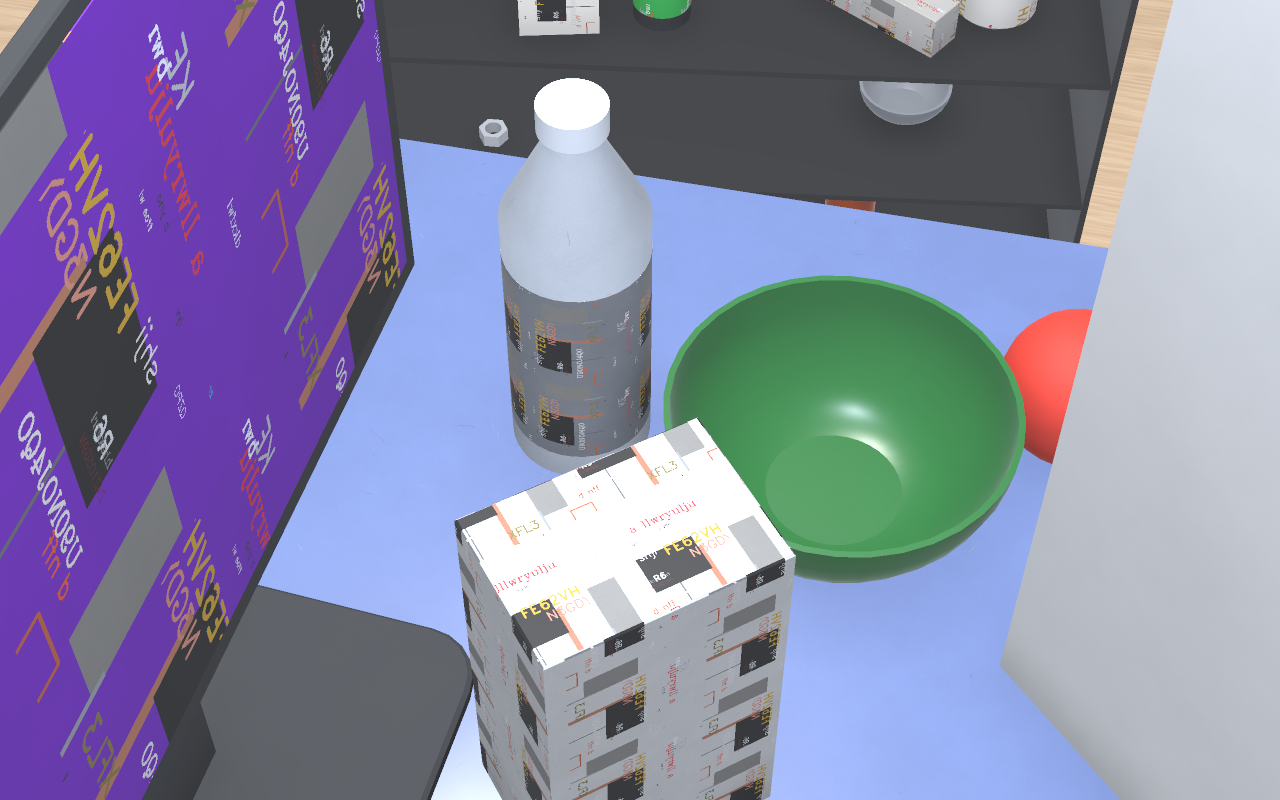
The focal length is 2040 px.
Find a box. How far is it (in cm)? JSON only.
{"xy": [629, 629], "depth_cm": 68.6}
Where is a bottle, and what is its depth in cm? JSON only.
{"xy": [576, 286], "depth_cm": 84.4}
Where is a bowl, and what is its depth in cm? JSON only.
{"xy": [854, 419], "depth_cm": 95.9}
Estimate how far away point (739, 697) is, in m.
0.76
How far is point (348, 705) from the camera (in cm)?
85.6
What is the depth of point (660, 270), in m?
1.03
